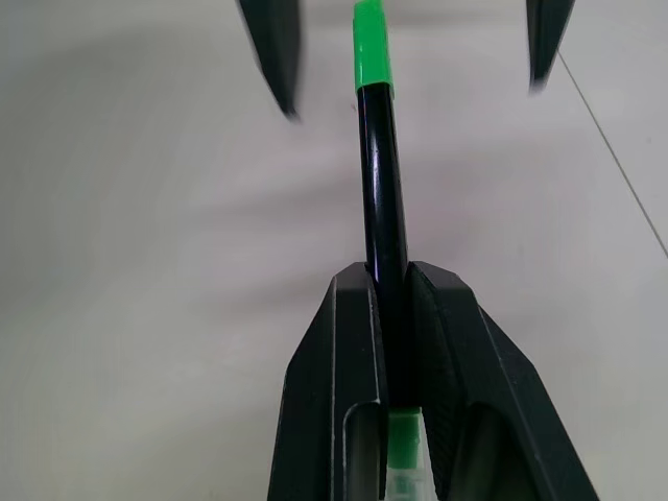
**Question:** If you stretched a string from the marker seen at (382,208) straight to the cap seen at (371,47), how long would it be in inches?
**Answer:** 2 inches

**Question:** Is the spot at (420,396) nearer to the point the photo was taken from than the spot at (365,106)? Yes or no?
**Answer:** yes

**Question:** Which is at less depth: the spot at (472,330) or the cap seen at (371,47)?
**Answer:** the spot at (472,330)

